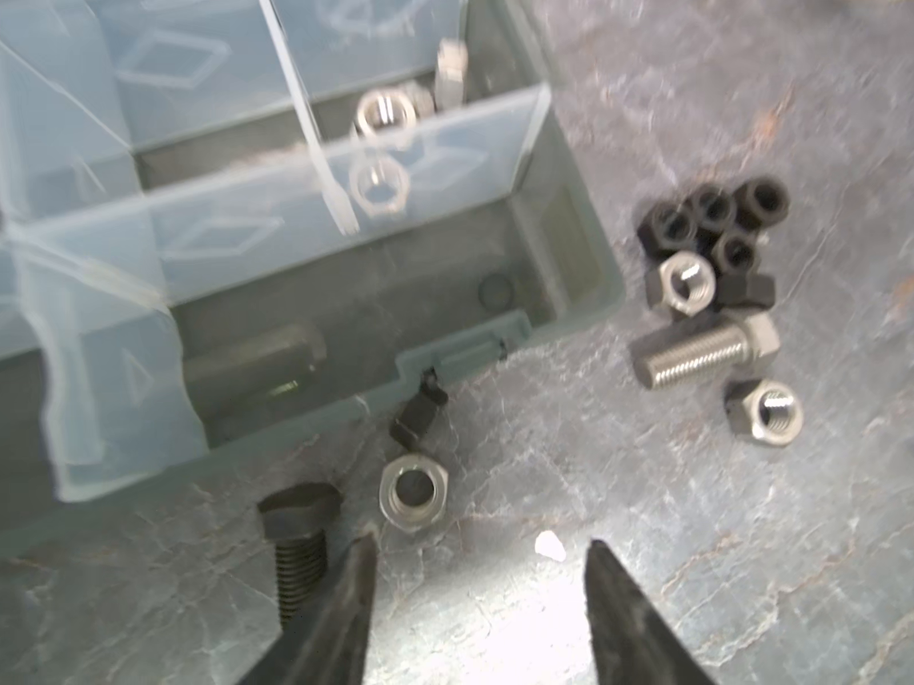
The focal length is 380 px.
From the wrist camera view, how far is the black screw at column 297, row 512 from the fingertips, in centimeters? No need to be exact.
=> 6 centimeters
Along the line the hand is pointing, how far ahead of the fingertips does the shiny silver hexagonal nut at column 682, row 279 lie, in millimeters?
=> 100 millimeters
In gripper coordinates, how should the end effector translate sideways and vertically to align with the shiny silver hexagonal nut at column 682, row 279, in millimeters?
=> 91 millimeters right, then 34 millimeters up
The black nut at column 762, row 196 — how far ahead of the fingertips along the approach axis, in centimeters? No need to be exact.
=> 12 centimeters
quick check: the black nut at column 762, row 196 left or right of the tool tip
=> right
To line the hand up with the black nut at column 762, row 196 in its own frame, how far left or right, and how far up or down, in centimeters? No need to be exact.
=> 13 centimeters right, then 6 centimeters up
